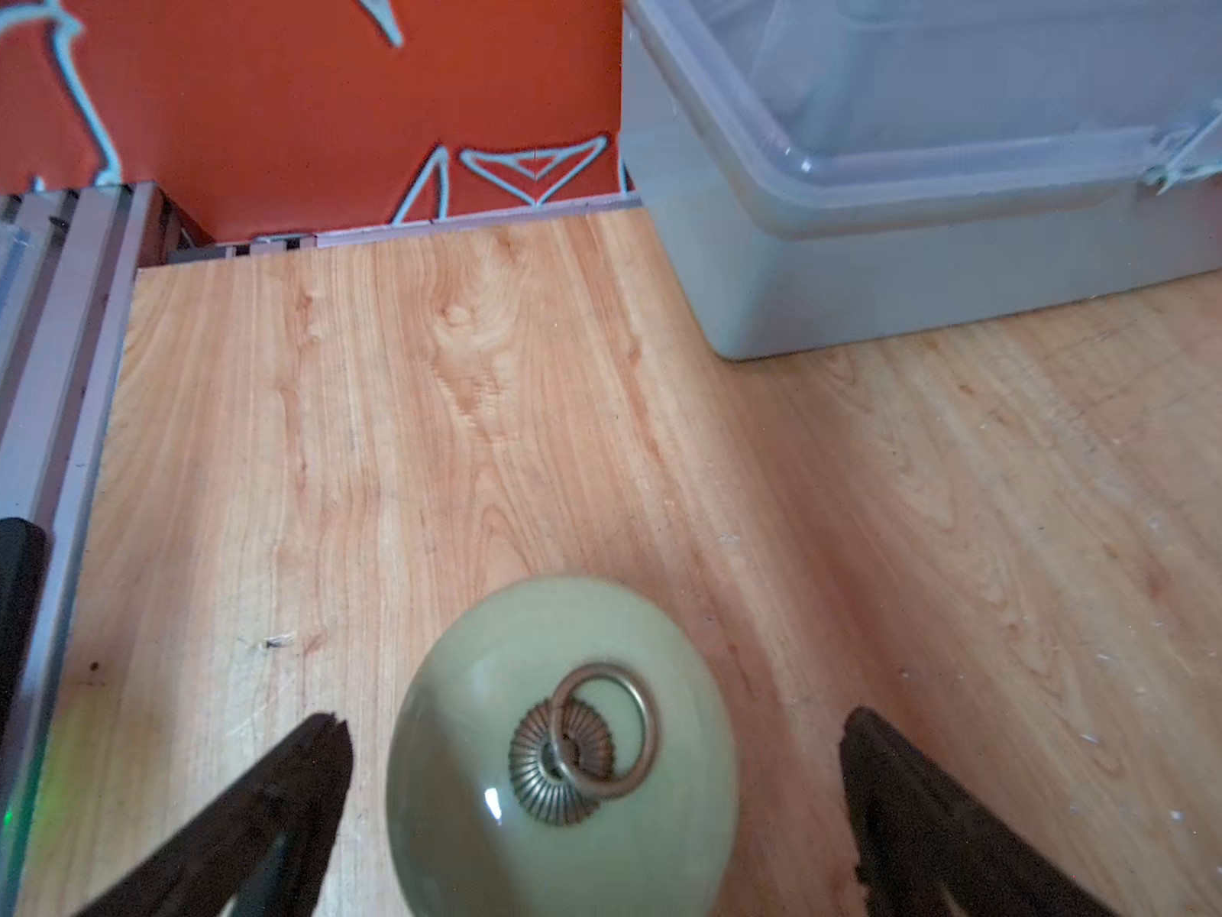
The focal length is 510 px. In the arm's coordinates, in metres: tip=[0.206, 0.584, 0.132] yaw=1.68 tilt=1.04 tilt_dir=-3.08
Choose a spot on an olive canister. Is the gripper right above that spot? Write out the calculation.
Olive canister: at (459, 715)
Spot straight below the gripper: (589, 745)
Offset right in the image ≈ -0.028 m
Offset up in the image ≈ 0.005 m
Image right, in the arm's axes = (cos(yaw), sin(yaw)) = (cos(1.68), sin(1.68)) = (-0.109, 0.994)
Image up, in the arm's axes = (-sin(yaw), cos(yaw)) = (-0.994, -0.109)
Move = offset right × image right + offset up × image up = -0.028 × (-0.109, 0.994) + 0.005 × (-0.994, -0.109) = (-0.002, -0.028) m
Goal = tip + move = (0.206, 0.584) + (-0.002, -0.028) = (0.204, 0.556) m
Distance to move = √((-0.002)² + (-0.028)²) = 0.028 m
Lined up (within 0.02 m)? 0.028 ≥ 0.02, so no
